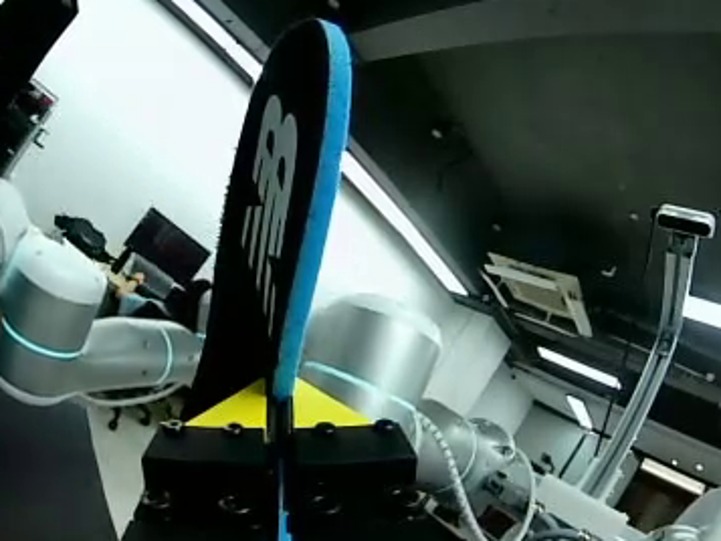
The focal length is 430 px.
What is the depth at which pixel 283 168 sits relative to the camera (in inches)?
4.33

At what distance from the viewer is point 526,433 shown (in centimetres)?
598.7

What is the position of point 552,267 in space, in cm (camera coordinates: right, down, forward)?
(174.5, 1.5, 359.5)

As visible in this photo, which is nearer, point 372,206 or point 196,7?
point 196,7

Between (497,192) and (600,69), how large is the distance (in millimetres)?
1991

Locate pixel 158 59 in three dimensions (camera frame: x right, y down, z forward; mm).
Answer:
(-1449, -1544, 2594)

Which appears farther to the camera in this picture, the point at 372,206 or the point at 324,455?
the point at 372,206

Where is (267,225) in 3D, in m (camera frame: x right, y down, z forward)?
(-0.026, -0.013, 0.118)

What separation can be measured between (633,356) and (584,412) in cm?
183.0

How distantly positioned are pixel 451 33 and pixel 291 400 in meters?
2.47

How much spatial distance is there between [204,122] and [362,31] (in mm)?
1377

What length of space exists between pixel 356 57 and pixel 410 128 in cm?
94.9

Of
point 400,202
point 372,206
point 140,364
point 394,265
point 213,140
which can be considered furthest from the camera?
point 394,265

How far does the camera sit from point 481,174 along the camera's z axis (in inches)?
153.08

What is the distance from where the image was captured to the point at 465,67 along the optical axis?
2.79 metres

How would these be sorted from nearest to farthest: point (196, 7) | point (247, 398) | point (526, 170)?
point (247, 398)
point (196, 7)
point (526, 170)

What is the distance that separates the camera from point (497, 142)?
3328 millimetres

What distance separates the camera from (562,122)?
8.657 feet

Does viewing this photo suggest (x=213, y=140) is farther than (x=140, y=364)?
Yes

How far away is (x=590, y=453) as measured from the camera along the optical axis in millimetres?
5243

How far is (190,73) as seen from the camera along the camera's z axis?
2782 millimetres

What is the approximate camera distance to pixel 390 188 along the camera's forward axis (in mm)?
3749

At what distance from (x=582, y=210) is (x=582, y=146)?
751mm
